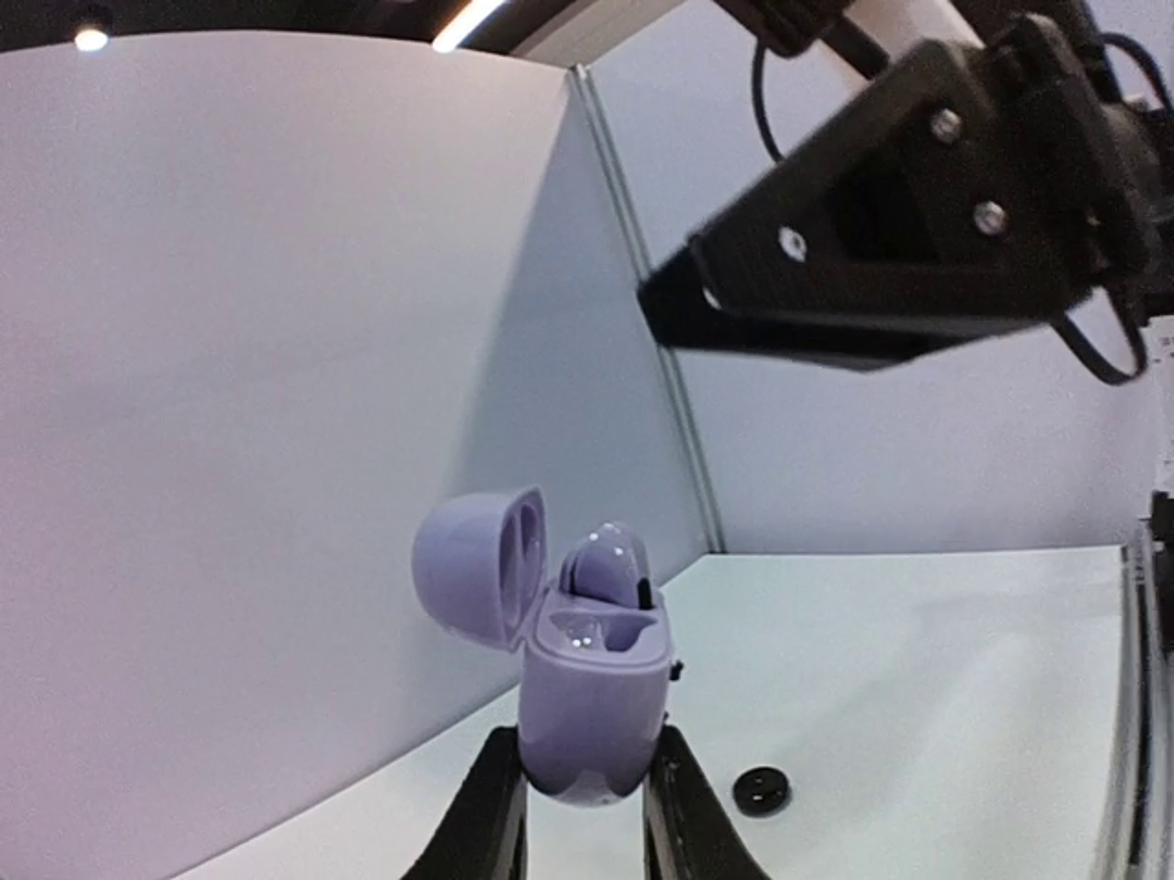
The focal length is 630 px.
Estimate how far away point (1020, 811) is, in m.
0.323
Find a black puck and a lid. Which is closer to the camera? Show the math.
Black puck: pixel (764, 787), depth: about 45.3 cm
Lid: pixel (479, 550), depth: about 8.3 cm
Comparison: 8.3 < 45.3
Closer to the camera: lid
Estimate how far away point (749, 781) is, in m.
0.464
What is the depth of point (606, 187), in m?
1.064
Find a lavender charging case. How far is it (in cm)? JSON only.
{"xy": [597, 646], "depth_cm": 8.5}
